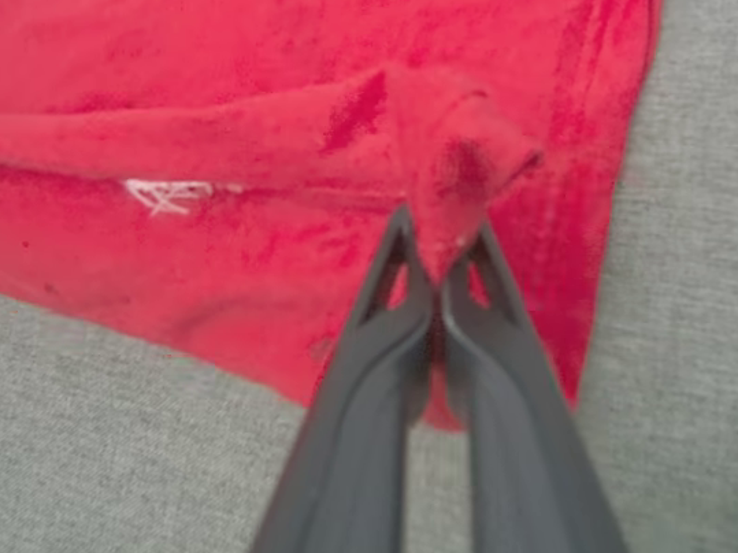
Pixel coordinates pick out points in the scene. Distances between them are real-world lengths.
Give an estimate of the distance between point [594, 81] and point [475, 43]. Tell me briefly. 1.4in or so.
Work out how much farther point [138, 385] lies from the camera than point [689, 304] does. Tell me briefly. 1.6in more distance.
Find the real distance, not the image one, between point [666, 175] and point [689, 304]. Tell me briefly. That's roughly 1.3in.
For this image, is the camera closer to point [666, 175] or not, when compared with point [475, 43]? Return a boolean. True
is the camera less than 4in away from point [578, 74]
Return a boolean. False
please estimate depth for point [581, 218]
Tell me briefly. Depth: 6.3in.
